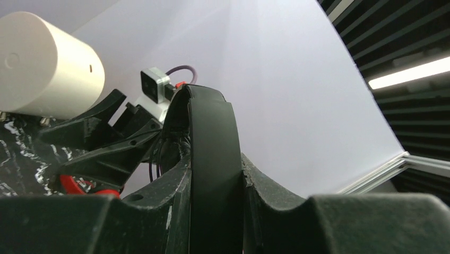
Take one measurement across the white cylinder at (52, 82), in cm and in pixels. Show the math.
Physical size ≈ 23.4 cm
Opposite edges: (52, 25), (52, 116)
Apparent size = 116 − 25 = 91 px
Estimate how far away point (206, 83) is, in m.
0.813
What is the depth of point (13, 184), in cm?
50.5
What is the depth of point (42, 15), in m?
0.729
